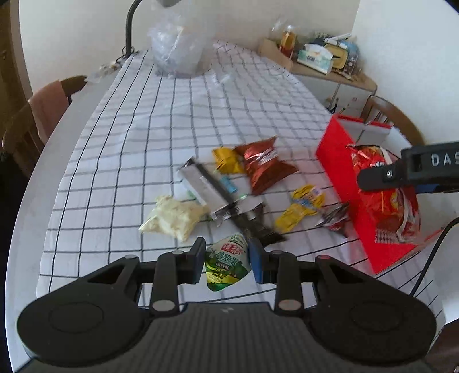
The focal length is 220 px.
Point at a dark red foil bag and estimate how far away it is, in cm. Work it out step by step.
Location: (264, 166)
Opposite edges: (251, 143), (276, 183)
Apparent size = sqrt((276 - 251)^2 + (183 - 143)^2) = 47 px
Actual size ≈ 7.8 cm
Depth = focal length * actual size / apparent size = 220 * 7.8 / 47 = 36.5 cm
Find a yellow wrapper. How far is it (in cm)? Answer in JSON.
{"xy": [299, 209], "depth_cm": 32.3}
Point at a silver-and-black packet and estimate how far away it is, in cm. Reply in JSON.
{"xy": [206, 189], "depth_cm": 31.3}
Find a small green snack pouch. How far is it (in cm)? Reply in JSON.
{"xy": [226, 263], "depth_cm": 12.9}
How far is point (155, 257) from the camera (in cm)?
25.7
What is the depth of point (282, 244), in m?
0.291
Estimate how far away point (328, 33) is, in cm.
89.7
